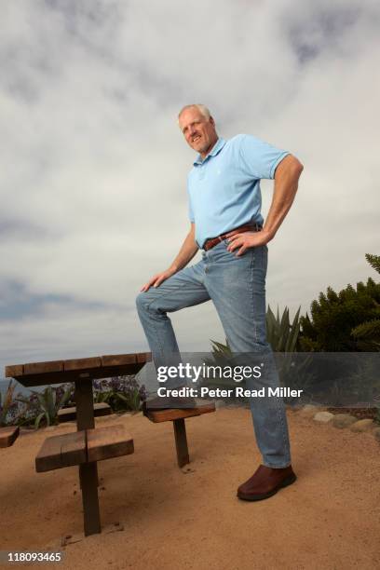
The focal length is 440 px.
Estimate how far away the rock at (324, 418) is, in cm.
411.3
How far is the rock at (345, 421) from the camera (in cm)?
390.8
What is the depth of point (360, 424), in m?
3.71
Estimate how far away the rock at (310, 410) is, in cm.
442.2
